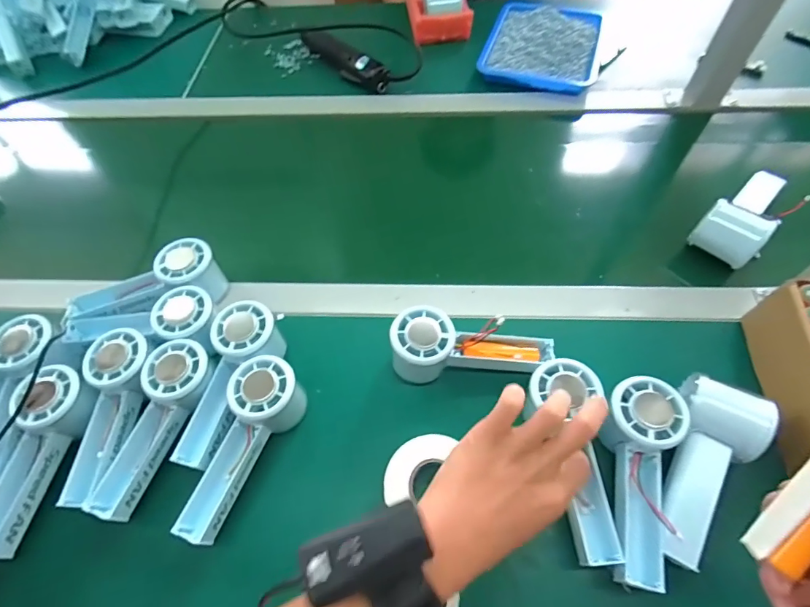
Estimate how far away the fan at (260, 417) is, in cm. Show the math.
Edges: (286, 360), (171, 534)
Real span across the line of sight ≈ 18.1 cm
Apparent span = √((286 - 171)² + (534 - 360)²) = 209 px
Focal length ≈ 430 px
Distance from the camera = focal length · real span / apparent span = 430 · 18.1 / 209 = 37.2 cm
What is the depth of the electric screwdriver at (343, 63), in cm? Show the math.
Edges: (301, 36), (388, 84)
Real span across the line of sight ≈ 16.2 cm
Apparent span = √((388 - 301)² + (84 - 36)²) = 99 px
Distance from the camera = focal length · real span / apparent span = 430 · 16.2 / 99 = 70.4 cm
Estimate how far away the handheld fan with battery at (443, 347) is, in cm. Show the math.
Edges: (392, 355), (552, 339)
Real span across the line of sight ≈ 15.5 cm
Apparent span = √((552 - 392)² + (355 - 339)²) = 161 px
Distance from the camera = focal length · real span / apparent span = 430 · 15.5 / 161 = 41.4 cm
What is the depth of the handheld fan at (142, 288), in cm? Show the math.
Edges: (68, 303), (228, 284)
Real span across the line of sight ≈ 17.3 cm
Apparent span = √((228 - 68)² + (303 - 284)²) = 161 px
Distance from the camera = focal length · real span / apparent span = 430 · 17.3 / 161 = 46.2 cm
